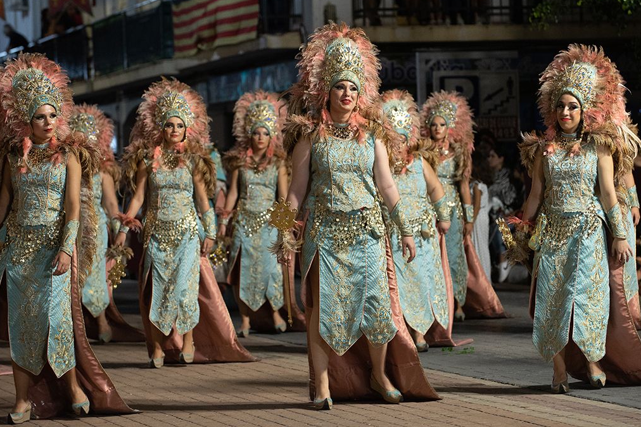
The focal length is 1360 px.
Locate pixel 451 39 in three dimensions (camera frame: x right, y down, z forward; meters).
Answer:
(2.22, -2.93, 22.93)

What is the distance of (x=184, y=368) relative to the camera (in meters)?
11.1

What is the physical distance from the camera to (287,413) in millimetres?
8520

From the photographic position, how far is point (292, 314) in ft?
46.6

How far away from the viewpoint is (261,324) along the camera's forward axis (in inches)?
553

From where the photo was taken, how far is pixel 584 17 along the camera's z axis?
2377 centimetres

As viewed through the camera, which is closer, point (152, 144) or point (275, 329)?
point (152, 144)

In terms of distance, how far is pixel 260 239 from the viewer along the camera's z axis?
13.8 meters

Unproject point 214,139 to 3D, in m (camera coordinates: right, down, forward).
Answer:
(-2.29, -1.59, 29.31)

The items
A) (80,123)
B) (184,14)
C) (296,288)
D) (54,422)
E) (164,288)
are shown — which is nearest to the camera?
(54,422)

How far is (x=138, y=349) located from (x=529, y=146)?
4900 millimetres

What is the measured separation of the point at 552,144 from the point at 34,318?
360cm

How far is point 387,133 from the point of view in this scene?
8.83 m

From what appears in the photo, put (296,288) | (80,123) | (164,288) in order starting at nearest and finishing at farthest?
1. (164,288)
2. (80,123)
3. (296,288)

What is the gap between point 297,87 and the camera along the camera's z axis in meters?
9.00

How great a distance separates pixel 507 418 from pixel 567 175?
1845 mm

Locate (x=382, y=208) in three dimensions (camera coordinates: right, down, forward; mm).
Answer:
(421, -37, 9267)

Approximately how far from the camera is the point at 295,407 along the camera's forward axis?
8.75 meters

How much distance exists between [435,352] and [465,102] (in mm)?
3729

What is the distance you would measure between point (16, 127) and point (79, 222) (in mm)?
739

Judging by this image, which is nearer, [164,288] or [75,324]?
[75,324]

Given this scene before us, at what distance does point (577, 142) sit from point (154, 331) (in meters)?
4.07

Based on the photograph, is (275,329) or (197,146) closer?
(197,146)
